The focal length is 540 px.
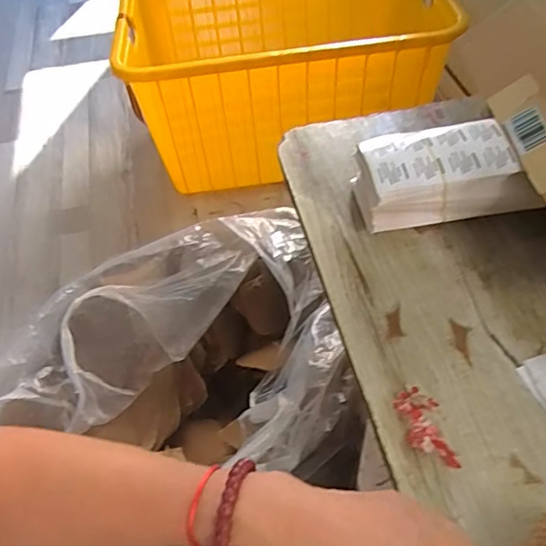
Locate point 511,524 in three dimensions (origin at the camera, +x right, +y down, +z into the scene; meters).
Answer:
(0.173, 0.183, 0.392)

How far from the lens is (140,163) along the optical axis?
1595mm

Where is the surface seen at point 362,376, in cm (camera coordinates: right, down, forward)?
(7.7, 9.0, 46.6)

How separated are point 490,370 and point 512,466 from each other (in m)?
0.08

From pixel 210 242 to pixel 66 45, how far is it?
67.02 inches

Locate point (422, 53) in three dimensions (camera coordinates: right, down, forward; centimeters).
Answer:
(31.8, -46.6, 114.9)

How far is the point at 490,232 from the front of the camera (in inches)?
22.32

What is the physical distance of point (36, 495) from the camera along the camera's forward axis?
0.952 feet

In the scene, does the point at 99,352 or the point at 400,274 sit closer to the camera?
the point at 400,274

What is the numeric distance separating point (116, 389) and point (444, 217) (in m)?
0.49

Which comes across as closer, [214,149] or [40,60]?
[214,149]

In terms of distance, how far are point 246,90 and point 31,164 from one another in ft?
2.62

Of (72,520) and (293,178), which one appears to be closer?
(72,520)

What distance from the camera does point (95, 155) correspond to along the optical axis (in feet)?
5.35

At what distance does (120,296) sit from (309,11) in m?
1.13

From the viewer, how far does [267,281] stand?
851 millimetres

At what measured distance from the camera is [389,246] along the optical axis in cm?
56.5

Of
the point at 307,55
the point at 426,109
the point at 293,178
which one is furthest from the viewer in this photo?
the point at 307,55

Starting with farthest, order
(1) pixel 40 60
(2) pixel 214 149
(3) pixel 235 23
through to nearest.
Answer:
(1) pixel 40 60 → (3) pixel 235 23 → (2) pixel 214 149

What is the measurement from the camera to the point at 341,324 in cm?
50.4

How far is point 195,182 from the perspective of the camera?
142.4cm

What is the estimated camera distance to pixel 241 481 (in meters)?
0.29

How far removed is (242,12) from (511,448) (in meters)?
1.45
